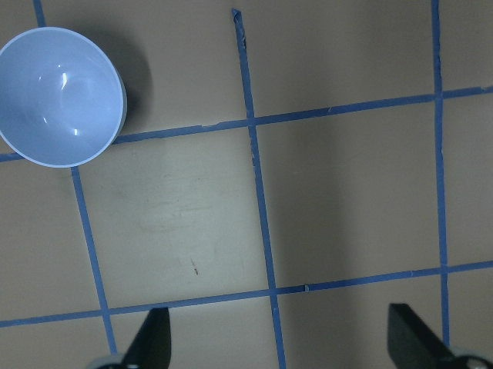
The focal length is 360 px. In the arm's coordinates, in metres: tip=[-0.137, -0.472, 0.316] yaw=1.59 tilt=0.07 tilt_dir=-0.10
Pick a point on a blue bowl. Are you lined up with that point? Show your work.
Blue bowl: pixel (62, 98)
Spot straight below the gripper: (260, 187)
Gap right in the image ≈ -0.247 m
Gap up in the image ≈ 0.116 m
Image right, in the arm's axes = (cos(yaw), sin(yaw)) = (cos(1.59), sin(1.59)) = (-0.019, 1.000)
Image up, in the arm's axes = (-sin(yaw), cos(yaw)) = (-1.000, -0.019)
Move = gap right * image right + gap up * image up = -0.247 * (-0.019, 1.000) + 0.116 * (-1.000, -0.019) = (-0.111, -0.249) m
New position = tip + move = (-0.137, -0.472) + (-0.111, -0.249) = (-0.248, -0.721) m
Length of the move = sqrt((-0.111)^2 + (-0.249)^2) = 0.273 m
Lined up (within 0.02 m)? 0.273 >= 0.02, so no
